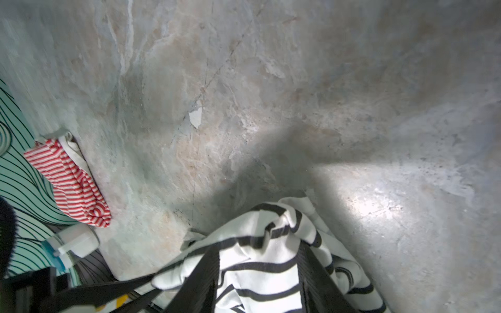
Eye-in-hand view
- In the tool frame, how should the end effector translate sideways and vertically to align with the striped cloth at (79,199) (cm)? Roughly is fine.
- left by 34 cm; down by 14 cm
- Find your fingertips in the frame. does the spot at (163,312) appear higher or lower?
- lower
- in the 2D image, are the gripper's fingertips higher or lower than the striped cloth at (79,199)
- lower
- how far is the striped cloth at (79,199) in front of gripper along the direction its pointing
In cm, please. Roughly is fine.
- about 21 cm
